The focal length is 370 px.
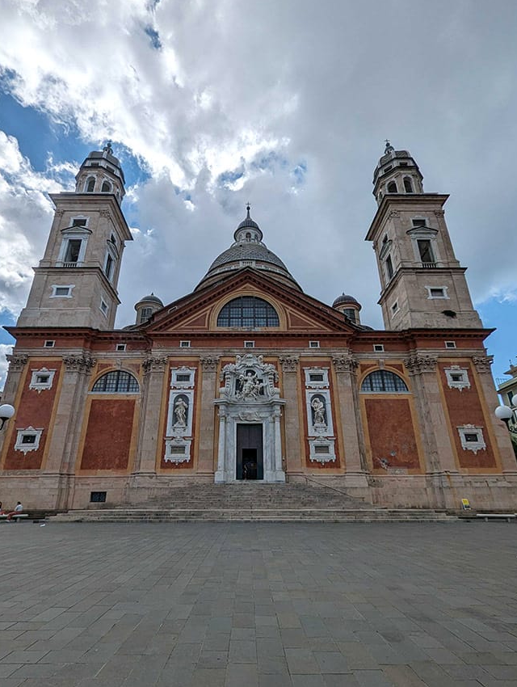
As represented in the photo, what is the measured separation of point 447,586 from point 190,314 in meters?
24.2

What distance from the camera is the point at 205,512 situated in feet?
58.3

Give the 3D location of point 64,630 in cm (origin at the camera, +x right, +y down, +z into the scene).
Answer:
(-226, 334, 422)

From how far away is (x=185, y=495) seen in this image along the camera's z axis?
20.6m

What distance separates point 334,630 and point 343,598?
1315mm

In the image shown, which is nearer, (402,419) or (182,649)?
(182,649)

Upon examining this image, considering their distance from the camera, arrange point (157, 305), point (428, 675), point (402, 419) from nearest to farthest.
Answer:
point (428, 675), point (402, 419), point (157, 305)

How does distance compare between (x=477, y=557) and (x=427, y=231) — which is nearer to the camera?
(x=477, y=557)

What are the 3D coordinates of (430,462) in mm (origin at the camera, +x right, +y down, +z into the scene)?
(11200, 7775, 24370)

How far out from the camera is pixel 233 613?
4866 mm

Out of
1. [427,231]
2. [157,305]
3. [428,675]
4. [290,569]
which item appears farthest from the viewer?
[157,305]

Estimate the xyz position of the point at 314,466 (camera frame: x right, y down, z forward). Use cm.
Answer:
(358, 793, 2386)

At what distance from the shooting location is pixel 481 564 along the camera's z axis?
8.15 metres

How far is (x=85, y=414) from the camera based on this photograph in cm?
2507

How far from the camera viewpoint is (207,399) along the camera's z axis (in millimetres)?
25365

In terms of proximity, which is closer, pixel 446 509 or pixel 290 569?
pixel 290 569

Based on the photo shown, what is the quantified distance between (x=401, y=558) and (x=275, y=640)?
5751 millimetres

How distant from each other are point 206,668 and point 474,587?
5174mm

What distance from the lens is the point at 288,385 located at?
2606 cm

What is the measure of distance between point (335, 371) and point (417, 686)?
23739 mm

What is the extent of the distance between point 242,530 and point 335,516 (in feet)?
19.2

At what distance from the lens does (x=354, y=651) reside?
12.4 ft

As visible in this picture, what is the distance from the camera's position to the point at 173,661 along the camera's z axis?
3.51 meters
